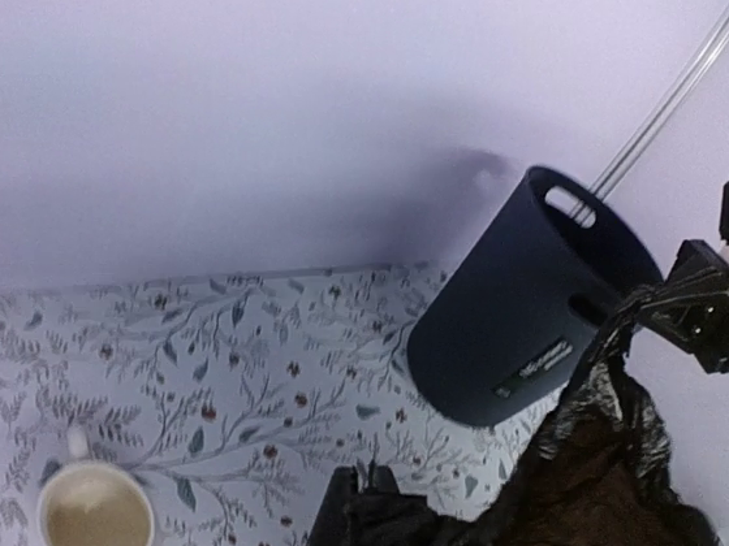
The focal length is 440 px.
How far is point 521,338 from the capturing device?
16.80 inches

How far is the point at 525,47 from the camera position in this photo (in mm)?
444

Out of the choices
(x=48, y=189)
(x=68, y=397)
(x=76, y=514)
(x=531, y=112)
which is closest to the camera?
(x=76, y=514)

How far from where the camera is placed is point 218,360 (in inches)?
18.37

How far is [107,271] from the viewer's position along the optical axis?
44.2 centimetres

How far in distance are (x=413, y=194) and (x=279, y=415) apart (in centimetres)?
33.0

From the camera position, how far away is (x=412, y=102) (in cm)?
45.0

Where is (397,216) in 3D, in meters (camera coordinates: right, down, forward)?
(0.046, -0.078, 0.611)

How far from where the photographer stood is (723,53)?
559 millimetres

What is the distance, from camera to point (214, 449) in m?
0.399

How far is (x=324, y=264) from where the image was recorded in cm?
62.6

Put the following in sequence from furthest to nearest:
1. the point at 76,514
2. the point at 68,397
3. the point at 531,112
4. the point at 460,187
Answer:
the point at 460,187 > the point at 531,112 > the point at 68,397 > the point at 76,514

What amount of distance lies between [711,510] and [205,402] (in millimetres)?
945

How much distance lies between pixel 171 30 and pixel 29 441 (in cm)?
38.1

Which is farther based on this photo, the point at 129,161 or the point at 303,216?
the point at 303,216

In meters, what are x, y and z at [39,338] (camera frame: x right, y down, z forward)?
(-0.341, 0.072, 0.378)

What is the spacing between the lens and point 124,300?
1.500ft

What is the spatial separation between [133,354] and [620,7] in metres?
0.722

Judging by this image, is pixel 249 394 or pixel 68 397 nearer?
pixel 68 397

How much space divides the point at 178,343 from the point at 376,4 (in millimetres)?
397

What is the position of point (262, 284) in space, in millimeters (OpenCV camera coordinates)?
(-133, 15, 566)

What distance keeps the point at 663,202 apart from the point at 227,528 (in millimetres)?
869

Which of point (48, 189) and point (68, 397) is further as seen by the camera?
point (68, 397)
